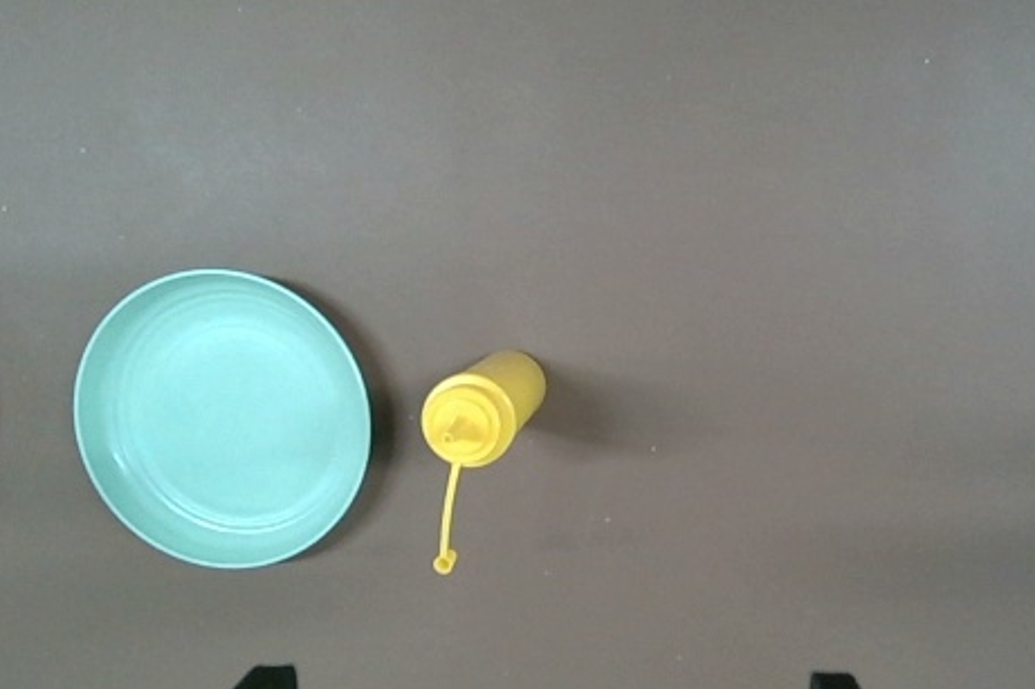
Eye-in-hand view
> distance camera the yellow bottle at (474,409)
426 millimeters.
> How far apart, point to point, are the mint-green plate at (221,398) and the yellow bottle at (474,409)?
248 millimeters.
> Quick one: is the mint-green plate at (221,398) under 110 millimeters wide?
No.
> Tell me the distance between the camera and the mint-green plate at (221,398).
579 millimeters.
